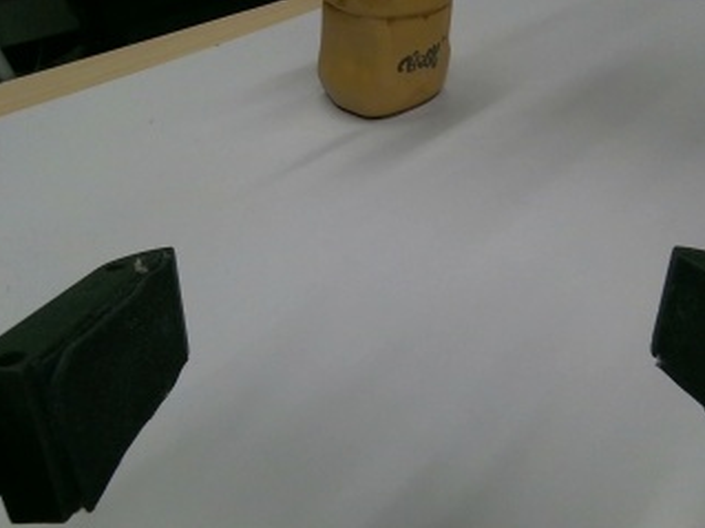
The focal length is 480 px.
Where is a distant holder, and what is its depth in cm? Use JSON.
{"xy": [385, 58], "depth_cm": 26.9}
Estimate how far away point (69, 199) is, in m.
0.242
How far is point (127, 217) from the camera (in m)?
0.234
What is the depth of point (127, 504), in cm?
14.4
